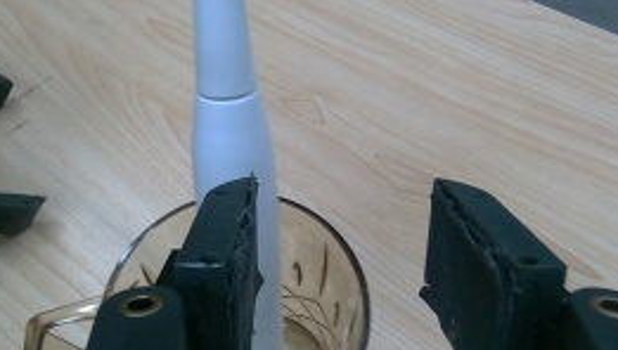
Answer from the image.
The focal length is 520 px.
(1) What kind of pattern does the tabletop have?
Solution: The tabletop has a streaky wood-grain pattern.
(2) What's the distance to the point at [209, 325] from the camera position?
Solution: The range from the camera to the point at [209, 325] is 7.3cm.
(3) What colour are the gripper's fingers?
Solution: Black or very dark grey
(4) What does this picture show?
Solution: A slim white object, which looks like an electric toothbrush, stands in a see-through cup with a handle on a wooden surface, with dark gripper fingers in front.
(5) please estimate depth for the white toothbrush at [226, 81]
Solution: By my estimate, the white toothbrush at [226, 81] is 12.4cm from the camera.
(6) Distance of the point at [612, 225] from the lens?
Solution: From the lens, the point at [612, 225] is about 27.7cm away.
